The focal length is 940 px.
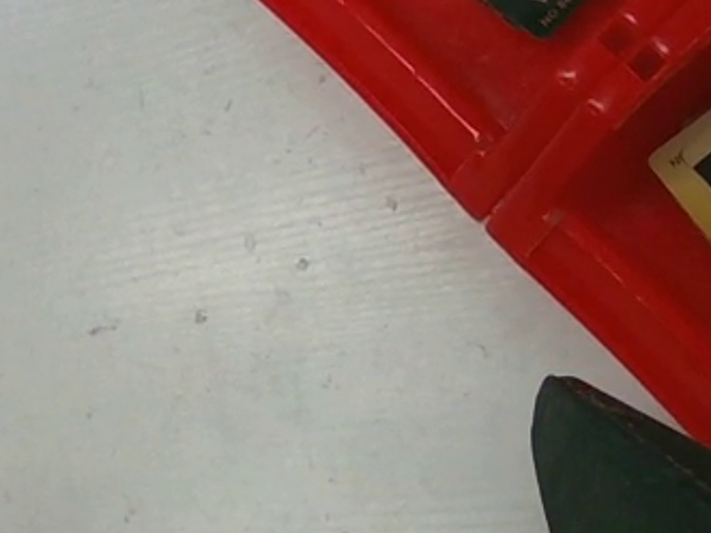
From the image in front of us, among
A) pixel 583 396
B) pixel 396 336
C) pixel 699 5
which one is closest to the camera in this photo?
pixel 583 396

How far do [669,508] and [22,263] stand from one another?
0.31 m

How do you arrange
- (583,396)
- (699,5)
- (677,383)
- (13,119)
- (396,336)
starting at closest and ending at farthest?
(583,396)
(699,5)
(677,383)
(396,336)
(13,119)

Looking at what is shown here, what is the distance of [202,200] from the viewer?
0.34 metres

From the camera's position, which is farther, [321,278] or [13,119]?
[13,119]

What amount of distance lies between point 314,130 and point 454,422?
11.3 cm

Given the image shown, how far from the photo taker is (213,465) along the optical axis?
1.107 ft

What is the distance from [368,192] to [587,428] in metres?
0.21

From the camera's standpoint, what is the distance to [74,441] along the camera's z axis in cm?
35.1

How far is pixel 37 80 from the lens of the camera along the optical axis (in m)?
0.36

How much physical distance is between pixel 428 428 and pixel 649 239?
94 millimetres

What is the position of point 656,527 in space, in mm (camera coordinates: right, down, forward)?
(33, 29, 105)

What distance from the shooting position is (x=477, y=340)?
317 mm

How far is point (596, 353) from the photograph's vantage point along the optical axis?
30.8 cm

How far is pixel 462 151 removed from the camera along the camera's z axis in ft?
0.92

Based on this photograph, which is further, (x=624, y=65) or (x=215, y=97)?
(x=215, y=97)

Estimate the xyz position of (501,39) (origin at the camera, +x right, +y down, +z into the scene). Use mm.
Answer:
(47, -75, 313)

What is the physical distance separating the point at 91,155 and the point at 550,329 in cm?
18.3

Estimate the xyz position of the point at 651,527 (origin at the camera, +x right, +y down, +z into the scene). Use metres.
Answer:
(0.033, 0.029, 0.106)

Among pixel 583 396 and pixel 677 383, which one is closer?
pixel 583 396

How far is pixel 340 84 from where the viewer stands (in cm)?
33.2

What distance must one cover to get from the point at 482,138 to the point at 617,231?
5.5 centimetres

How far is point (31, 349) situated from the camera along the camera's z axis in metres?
0.36
